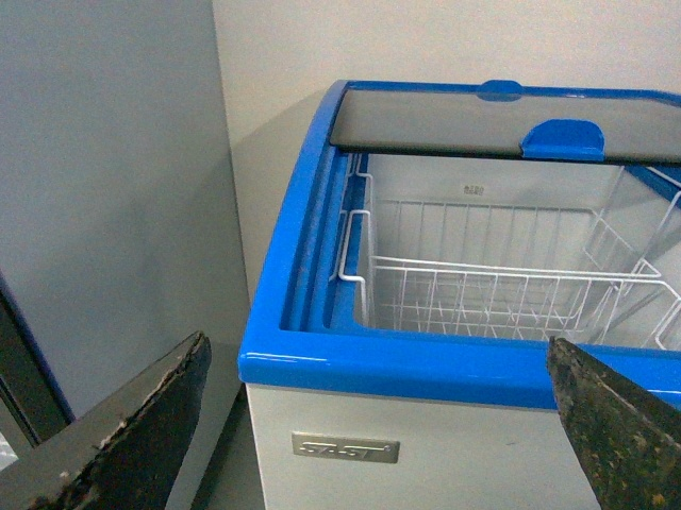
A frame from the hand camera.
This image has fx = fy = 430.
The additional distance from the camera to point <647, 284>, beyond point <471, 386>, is 33.7 cm.
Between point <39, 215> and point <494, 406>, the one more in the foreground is point <494, 406>.
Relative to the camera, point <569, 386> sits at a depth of 9.2 cm.
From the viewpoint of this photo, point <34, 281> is 40.9 cm away.
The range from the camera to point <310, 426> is 27.8 cm.
